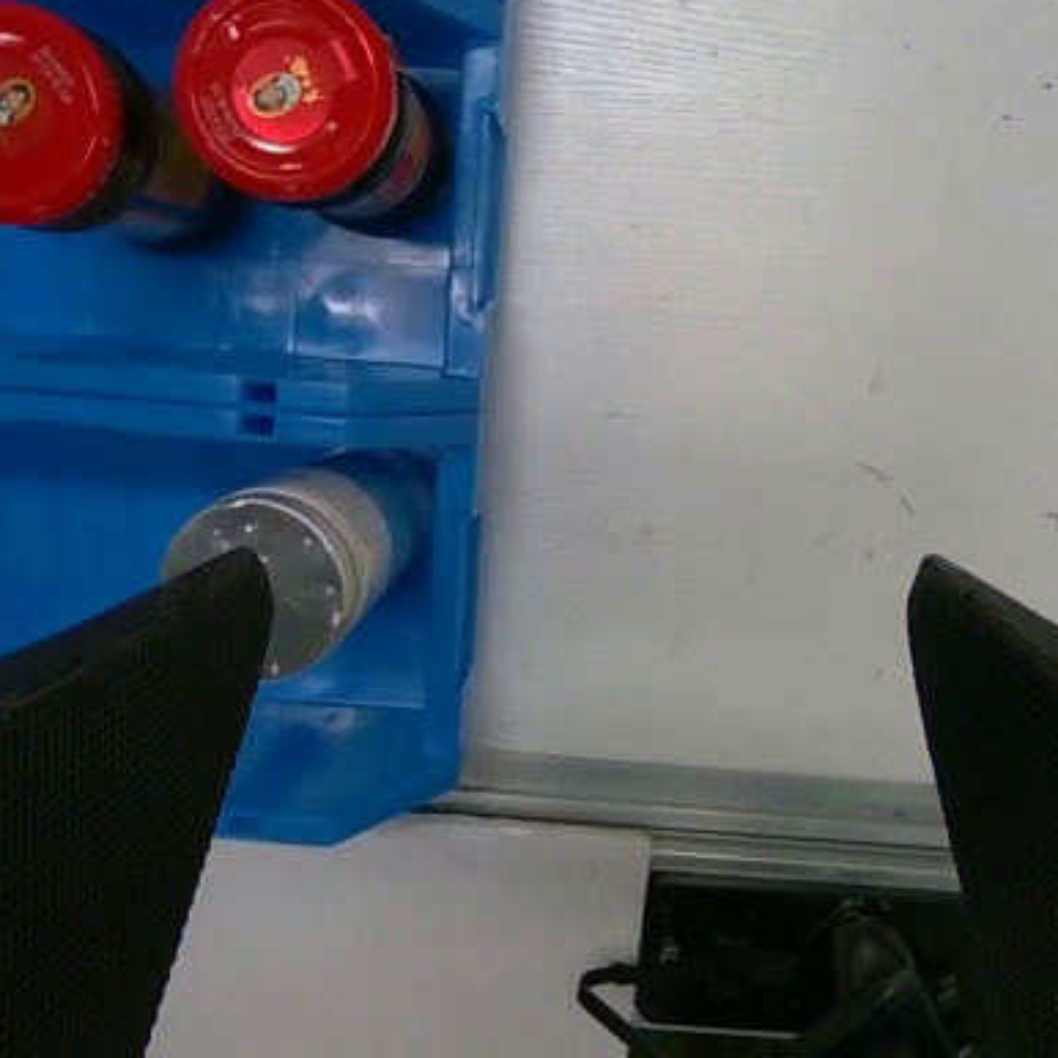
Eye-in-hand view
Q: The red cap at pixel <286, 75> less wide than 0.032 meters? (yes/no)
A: No.
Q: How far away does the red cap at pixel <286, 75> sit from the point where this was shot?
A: It's about 0.319 meters away.
